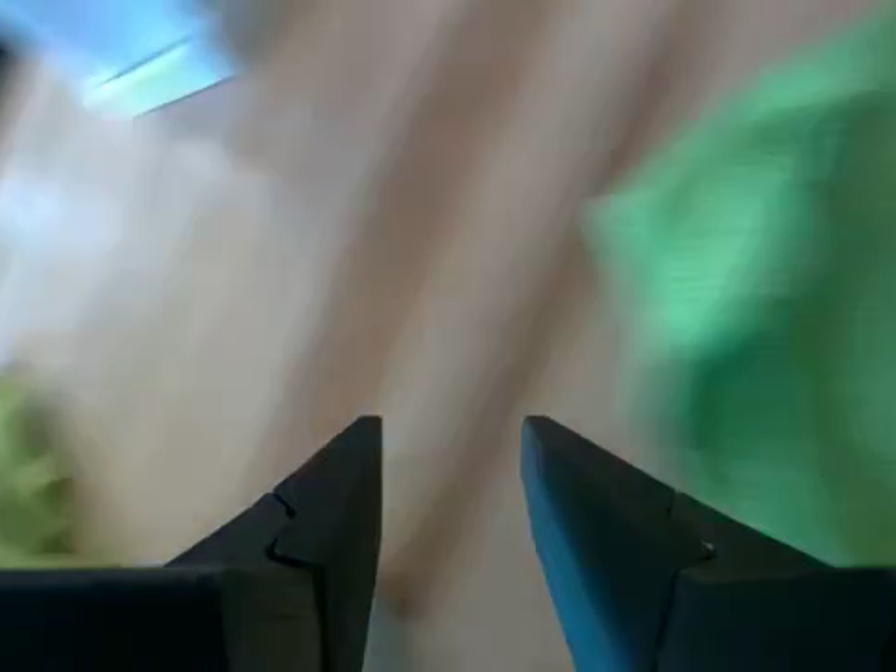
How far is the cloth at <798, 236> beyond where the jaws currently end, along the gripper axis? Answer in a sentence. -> The forward offset of the cloth at <798, 236> from the gripper's fingertips along the gripper's pointing direction is 4.4 cm.
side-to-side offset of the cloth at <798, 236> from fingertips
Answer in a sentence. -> Centering the tool tip on the cloth at <798, 236> calls for a sideways translation of 8.2 cm right.
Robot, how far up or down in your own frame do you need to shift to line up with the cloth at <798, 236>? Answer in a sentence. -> From the hand camera's perspective, the cloth at <798, 236> is offset from the gripper centerline by 3.1 cm up.
